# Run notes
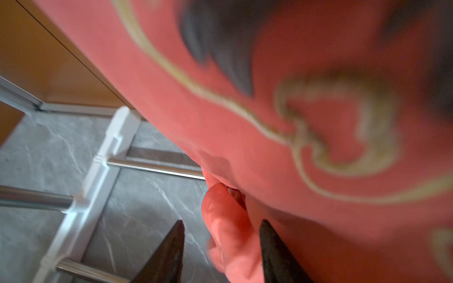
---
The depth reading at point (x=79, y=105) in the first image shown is 17.9 inches.
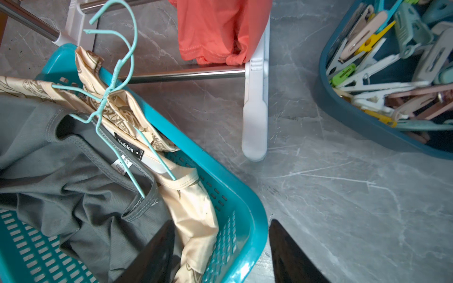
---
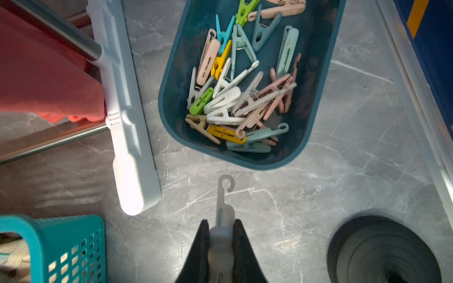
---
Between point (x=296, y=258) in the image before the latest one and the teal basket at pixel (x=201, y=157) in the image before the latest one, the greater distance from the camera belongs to the teal basket at pixel (x=201, y=157) in the image before the latest one.
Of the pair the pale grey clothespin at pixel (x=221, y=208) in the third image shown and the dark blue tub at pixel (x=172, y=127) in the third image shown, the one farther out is the dark blue tub.
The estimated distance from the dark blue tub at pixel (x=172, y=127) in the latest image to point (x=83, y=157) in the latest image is 7.6 inches.
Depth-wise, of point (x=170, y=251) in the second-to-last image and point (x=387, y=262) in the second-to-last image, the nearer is point (x=170, y=251) in the second-to-last image.
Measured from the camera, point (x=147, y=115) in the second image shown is 7.0 inches away.
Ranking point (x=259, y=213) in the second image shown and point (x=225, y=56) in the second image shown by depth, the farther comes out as point (x=225, y=56) in the second image shown.
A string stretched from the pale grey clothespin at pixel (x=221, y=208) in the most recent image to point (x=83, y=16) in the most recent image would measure 12.9 inches.
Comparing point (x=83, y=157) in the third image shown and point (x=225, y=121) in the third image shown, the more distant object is point (x=83, y=157) in the third image shown.
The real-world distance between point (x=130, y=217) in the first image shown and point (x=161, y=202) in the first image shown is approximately 2.5 inches.
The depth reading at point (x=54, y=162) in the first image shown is 14.9 inches.
